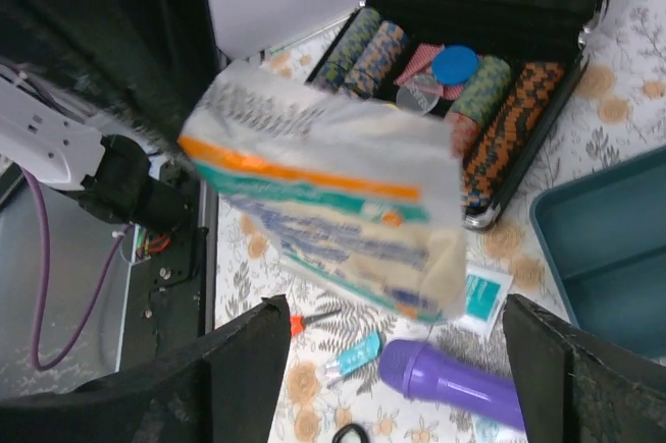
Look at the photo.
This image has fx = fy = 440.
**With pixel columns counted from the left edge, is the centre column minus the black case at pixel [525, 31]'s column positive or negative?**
negative

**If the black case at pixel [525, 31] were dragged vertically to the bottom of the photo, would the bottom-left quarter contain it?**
no

